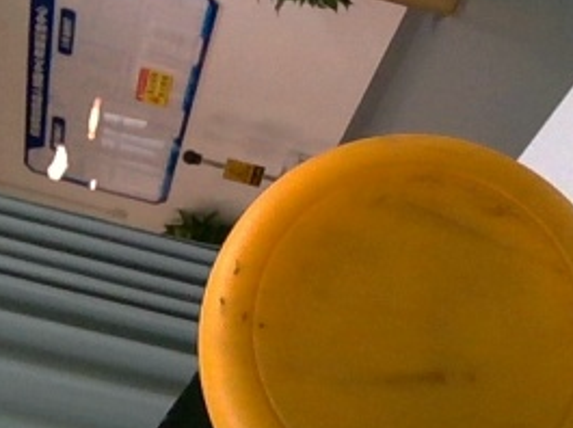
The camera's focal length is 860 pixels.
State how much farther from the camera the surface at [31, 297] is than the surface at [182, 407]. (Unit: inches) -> approx. 52.0in
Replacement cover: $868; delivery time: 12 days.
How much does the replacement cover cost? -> The replacement cover costs $868.
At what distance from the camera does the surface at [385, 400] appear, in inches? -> approx. 2.9in
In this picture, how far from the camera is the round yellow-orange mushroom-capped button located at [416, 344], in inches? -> approx. 2.9in
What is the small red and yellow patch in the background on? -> The blue-edged board
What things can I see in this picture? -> Round yellow-orange disc, blue-edged wall board, green leaves, grey ridged surface, yellow tag
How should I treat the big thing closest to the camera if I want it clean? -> Wipe it gently with a soft cloth
